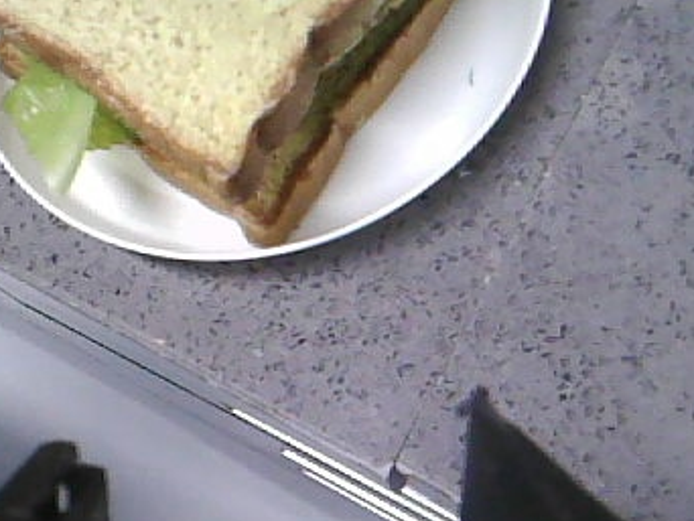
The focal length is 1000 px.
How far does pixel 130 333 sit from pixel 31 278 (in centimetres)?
3.9

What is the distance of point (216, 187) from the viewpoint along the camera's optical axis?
0.797 feet

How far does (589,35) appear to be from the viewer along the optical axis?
305 millimetres

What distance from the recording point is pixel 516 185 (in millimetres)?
291

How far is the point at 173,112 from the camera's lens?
0.234m

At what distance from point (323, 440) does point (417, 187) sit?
74mm

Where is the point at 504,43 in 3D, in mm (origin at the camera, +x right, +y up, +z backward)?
(45, 63, -294)

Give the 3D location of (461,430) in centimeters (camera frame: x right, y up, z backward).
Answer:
(3.0, -4.5, -27.0)

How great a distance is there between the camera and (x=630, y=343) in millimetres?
272

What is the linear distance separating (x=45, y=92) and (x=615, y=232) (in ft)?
0.527

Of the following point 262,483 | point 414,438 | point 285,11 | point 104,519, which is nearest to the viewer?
point 104,519

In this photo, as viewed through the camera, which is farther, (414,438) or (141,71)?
(414,438)

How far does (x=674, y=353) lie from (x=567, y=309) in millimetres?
29

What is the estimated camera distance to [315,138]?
27.9 cm

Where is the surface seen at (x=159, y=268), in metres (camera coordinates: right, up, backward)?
(-0.057, -0.002, -0.297)

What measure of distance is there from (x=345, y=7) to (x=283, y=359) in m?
0.099

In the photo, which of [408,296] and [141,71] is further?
[408,296]

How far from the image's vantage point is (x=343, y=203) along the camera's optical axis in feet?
0.933

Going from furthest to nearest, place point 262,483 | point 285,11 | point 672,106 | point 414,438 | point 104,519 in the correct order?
point 262,483 > point 672,106 > point 414,438 > point 285,11 > point 104,519

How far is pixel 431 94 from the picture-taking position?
299 mm

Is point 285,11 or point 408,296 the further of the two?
point 408,296

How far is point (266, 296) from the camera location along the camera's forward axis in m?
0.289

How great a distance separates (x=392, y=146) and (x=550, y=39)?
0.060 m
